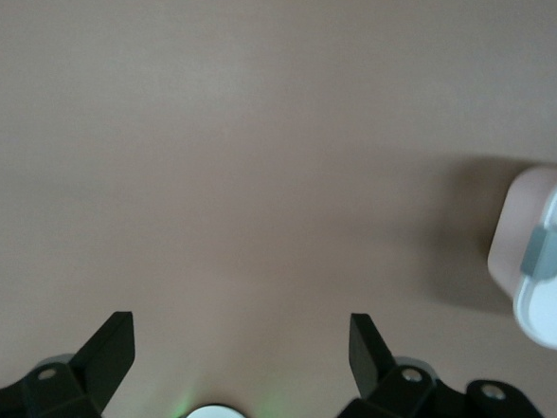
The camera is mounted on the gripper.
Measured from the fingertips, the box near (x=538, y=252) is four hundred twenty-four millimetres away.
